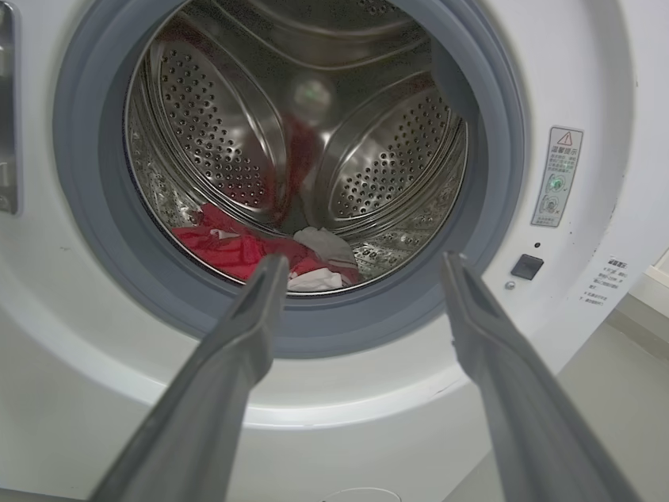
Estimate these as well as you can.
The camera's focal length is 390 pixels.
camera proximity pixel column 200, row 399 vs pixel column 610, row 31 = pixel column 200, row 399
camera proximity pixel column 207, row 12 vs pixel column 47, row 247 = pixel column 47, row 247
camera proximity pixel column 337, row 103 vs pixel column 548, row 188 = pixel column 548, row 188
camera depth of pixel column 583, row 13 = 22.6 cm
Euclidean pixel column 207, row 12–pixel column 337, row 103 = 22.4 cm
